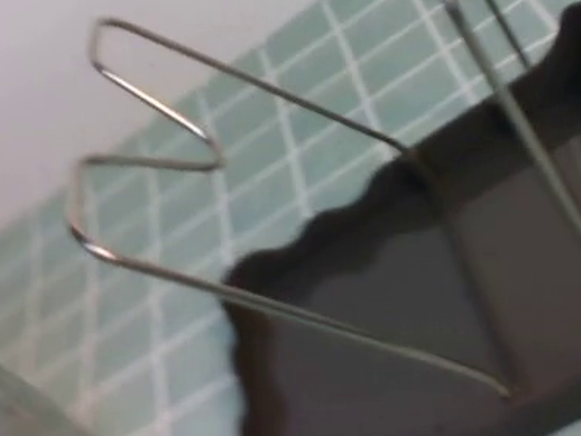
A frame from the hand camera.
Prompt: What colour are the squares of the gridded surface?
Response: Pale green

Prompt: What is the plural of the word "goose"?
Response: Geese

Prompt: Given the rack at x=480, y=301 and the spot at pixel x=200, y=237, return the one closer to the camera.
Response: rack at x=480, y=301

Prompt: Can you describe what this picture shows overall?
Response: A bent metal wire frame stands over a dark tray-like object with a wavy edge. Beneath them is a surface with a grid of pale lines, and a plain pale area fills the upper left corner. The picture is somewhat blurry.

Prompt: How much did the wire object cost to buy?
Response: The photo can't tell us what it cost.

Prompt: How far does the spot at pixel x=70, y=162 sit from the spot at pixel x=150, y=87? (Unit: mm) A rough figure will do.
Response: 84

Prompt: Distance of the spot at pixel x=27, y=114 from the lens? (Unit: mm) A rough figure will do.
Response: 628

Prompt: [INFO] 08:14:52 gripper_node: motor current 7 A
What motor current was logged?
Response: 7 A

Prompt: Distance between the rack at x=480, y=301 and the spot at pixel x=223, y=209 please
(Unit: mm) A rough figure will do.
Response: 185

